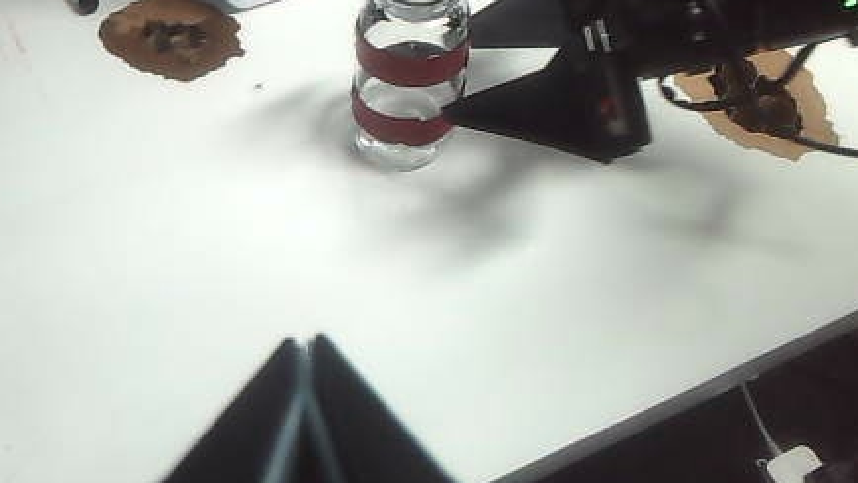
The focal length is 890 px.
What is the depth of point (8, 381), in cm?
46.7
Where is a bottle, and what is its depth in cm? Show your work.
Pixel: (414, 20)
Endpoints: (356, 56), (465, 62)
Span in pixels = √((465 - 356)² + (62 - 56)²) = 109 px
Real span ≈ 5.9 cm
Distance = focal length · real span / span in pixels = 890 · 5.9 / 109 = 48.2 cm
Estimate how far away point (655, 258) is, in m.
0.501
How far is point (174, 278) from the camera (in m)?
0.503
